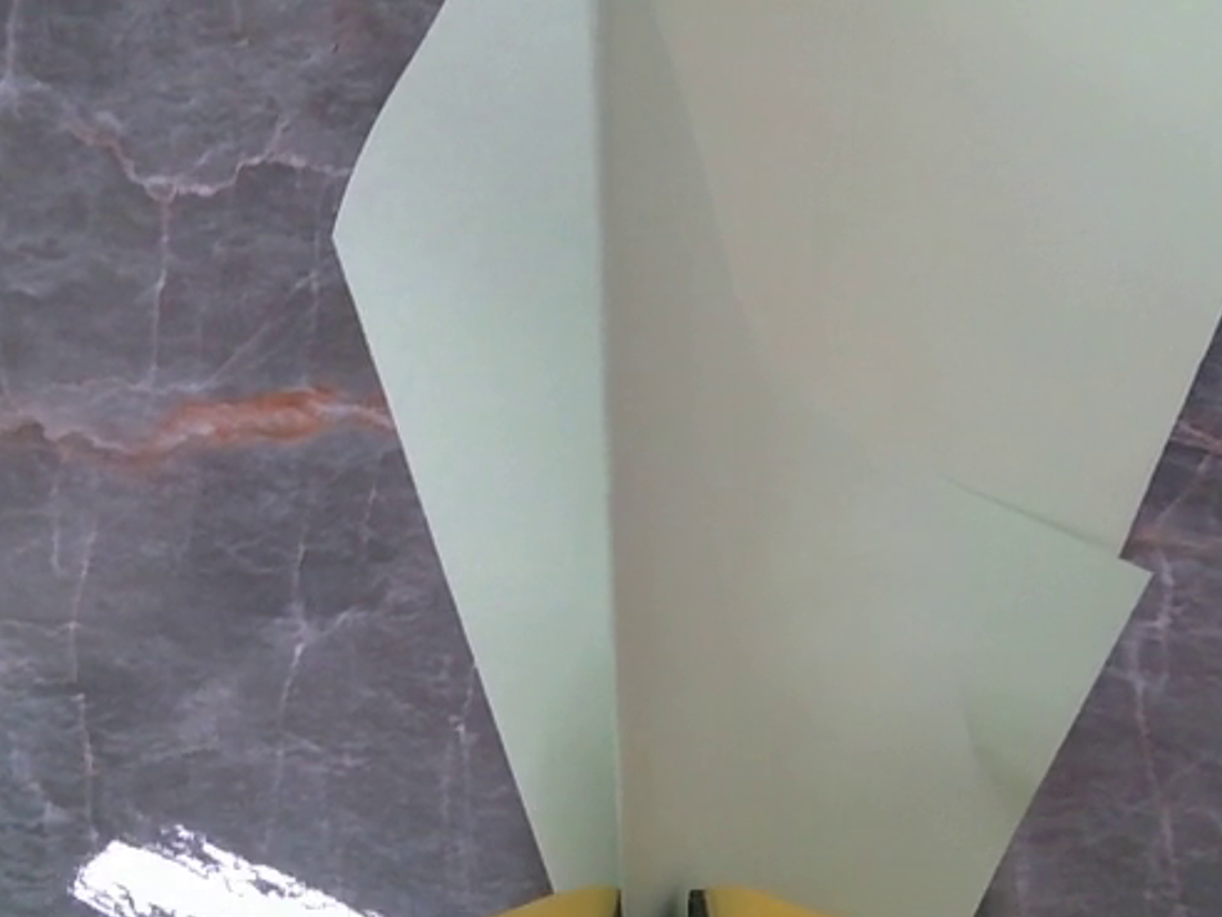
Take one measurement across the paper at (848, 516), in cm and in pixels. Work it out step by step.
True size: about 8.8 cm
Opposite edges: (368, 344), (1128, 617)
Size in pixels = sqrt((1128 - 368)^2 + (617 - 344)^2) = 808 px
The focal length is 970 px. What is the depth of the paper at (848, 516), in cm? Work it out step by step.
Distance from the camera = focal length * true size / size in pixels = 970 * 8.8 / 808 = 10.6 cm
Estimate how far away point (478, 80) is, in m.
0.112
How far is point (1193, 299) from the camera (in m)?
0.102
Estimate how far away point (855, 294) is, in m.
0.104
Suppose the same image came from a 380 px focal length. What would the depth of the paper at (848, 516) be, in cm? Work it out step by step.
Distance from the camera = focal length * true size / size in pixels = 380 * 8.8 / 808 = 4.1 cm
